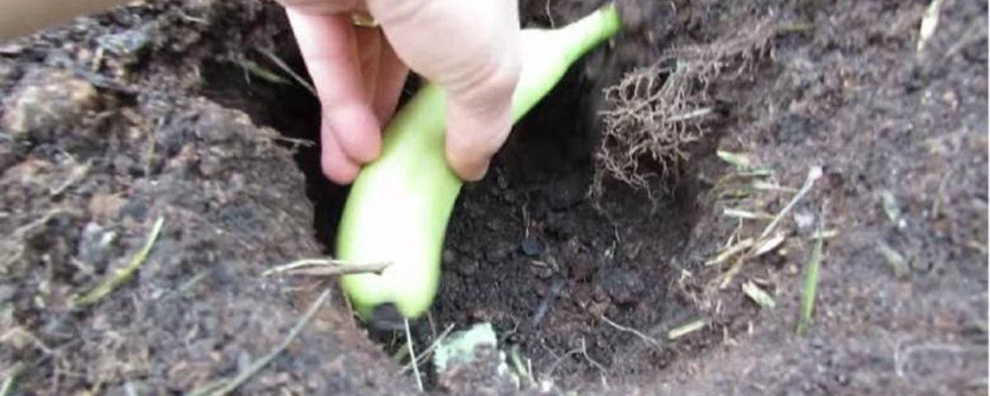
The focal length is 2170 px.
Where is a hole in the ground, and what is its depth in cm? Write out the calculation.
Position in the image: (525, 235)
Opposite edges: (204, 68), (679, 318)
Span in pixels = √((679 − 204)² + (318 − 68)²) = 537 px
True span ≈ 19.1 cm
Distance = focal length × true span / span in pixels = 2170 × 19.1 / 537 = 77.2 cm
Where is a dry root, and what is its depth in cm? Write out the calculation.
Position in the image: (668, 110)
Opposite edges: (591, 193), (763, 23)
Span in pixels = √((763 − 591)² + (193 − 23)²) = 242 px
True span ≈ 8.4 cm
Distance = focal length × true span / span in pixels = 2170 × 8.4 / 242 = 75.3 cm
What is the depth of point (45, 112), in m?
0.681
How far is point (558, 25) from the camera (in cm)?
78.9
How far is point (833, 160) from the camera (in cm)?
68.5
